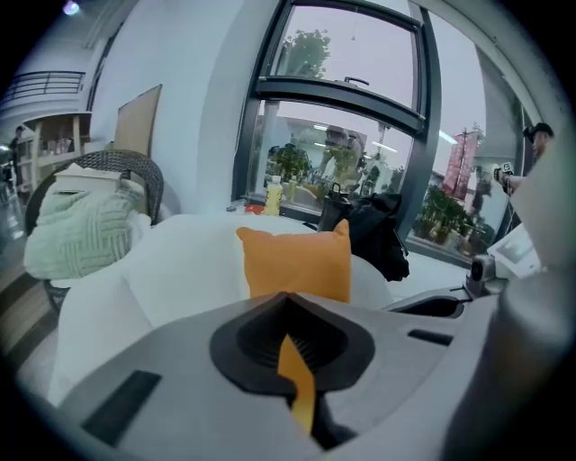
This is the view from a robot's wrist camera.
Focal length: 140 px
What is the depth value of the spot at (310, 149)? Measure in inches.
26.6 inches.
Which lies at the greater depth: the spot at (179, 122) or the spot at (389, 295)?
The spot at (179, 122).
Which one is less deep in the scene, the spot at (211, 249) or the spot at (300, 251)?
The spot at (300, 251).
